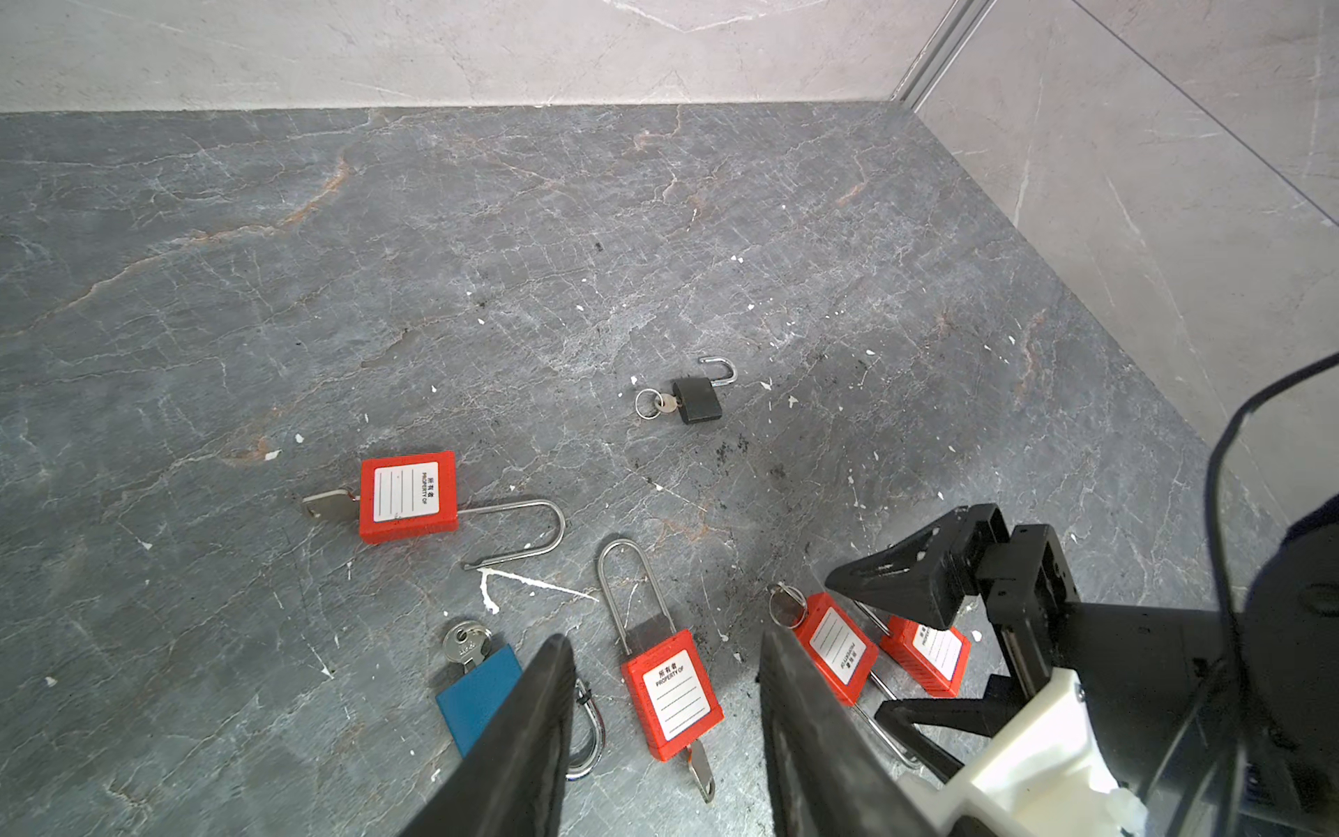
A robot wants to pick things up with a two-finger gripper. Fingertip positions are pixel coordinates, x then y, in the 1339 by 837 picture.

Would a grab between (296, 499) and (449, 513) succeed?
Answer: No

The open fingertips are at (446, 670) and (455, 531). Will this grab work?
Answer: No

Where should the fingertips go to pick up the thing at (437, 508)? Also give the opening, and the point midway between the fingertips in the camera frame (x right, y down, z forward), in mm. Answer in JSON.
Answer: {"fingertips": [[342, 511], [478, 492]], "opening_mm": 67, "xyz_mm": [-142, 55, 262]}

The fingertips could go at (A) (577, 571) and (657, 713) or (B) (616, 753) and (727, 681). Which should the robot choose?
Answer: B

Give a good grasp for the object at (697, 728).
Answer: [[616, 724], [711, 661]]

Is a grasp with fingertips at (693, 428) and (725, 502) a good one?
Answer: No

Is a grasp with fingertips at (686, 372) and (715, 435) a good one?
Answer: Yes

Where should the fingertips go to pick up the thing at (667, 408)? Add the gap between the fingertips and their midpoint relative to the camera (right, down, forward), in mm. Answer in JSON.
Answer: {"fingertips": [[688, 370], [718, 437]], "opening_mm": 55, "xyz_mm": [26, 5, 353]}

